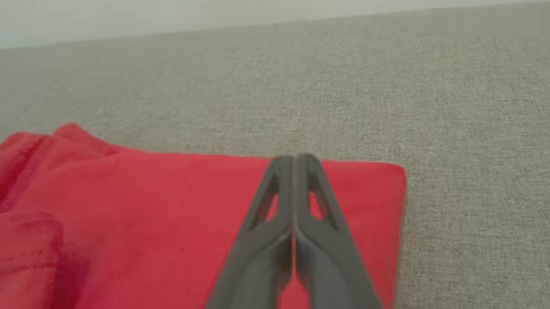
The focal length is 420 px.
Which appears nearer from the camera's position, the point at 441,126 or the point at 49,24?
the point at 441,126

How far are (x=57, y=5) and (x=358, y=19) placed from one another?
0.503 meters

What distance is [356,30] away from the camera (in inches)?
13.58

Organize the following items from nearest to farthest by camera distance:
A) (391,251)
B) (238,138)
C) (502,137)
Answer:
1. (391,251)
2. (502,137)
3. (238,138)

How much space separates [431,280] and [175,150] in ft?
0.542

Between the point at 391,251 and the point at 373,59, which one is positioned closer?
the point at 391,251

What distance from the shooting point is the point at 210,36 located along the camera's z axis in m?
0.406

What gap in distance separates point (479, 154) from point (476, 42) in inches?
4.85

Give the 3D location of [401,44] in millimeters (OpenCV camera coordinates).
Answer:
(95, -83, 304)

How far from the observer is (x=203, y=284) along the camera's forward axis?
165 millimetres

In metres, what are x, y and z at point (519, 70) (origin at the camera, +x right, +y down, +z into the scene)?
(0.153, -0.053, 0.247)

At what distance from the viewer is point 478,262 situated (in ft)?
0.528

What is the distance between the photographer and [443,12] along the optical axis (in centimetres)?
34.2

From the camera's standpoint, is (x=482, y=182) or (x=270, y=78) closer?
(x=482, y=182)

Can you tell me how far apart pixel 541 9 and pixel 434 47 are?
4.12 inches

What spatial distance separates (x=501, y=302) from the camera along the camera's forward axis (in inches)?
5.84

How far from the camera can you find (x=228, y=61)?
1.119 ft

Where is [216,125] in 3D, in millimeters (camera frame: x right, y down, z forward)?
(-36, -19, 269)

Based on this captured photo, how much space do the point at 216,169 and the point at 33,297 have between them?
0.090 m

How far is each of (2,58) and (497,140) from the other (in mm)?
502

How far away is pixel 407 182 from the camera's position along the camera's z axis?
7.81 inches

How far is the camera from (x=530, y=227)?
0.545 feet

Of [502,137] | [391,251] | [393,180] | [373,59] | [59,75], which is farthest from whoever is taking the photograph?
[59,75]
